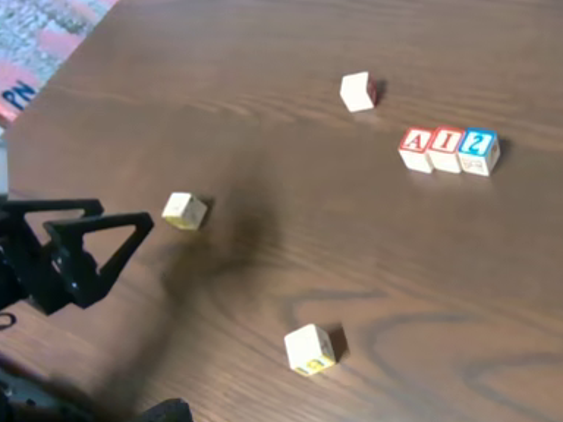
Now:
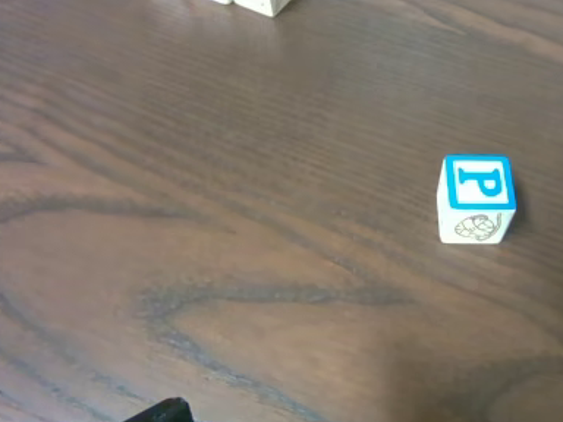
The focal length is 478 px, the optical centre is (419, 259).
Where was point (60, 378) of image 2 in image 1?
[430, 412]
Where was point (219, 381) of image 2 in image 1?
[508, 411]
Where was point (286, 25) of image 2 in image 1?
[497, 180]
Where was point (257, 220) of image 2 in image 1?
[509, 316]
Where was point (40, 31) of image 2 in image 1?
[365, 214]
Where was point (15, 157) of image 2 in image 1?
[375, 294]
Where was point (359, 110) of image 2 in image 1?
[556, 234]
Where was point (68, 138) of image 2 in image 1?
[397, 279]
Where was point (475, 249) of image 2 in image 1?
out of view
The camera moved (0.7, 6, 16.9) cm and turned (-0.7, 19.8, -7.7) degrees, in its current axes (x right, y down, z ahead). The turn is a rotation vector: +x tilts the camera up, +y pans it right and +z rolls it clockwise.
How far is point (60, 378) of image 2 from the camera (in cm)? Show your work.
In image 1: (430, 412)
Lens distortion: small
Corrected for the turn = (430, 412) rotated by (0.7, -19.8, 7.7) degrees = (238, 403)
Parallax in x = 238 - 60 = 178 px
Pixels from centre = 238 - 419 = -181 px
Depth = (focal length · move right - pixels from centre · move ahead) / parallax = (478 · 0.7 - (-181) · 16.9) / 178 = (334.6 - (-3058.9)) / 178 = 3393.5 / 178 = 19.1 cm
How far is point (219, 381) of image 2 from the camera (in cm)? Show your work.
In image 1: (508, 411)
Lens distortion: small
Corrected for the turn = (508, 411) rotated by (0.7, -19.8, 7.7) degrees = (321, 404)
Parallax in x = 321 - 219 = 102 px
Pixels from centre = 321 - 419 = -98 px
Depth = (focal length · move right - pixels from centre · move ahead) / parallax = (478 · 0.7 - (-98) · 16.9) / 102 = (334.6 - (-1656.2)) / 102 = 1990.8 / 102 = 19.5 cm
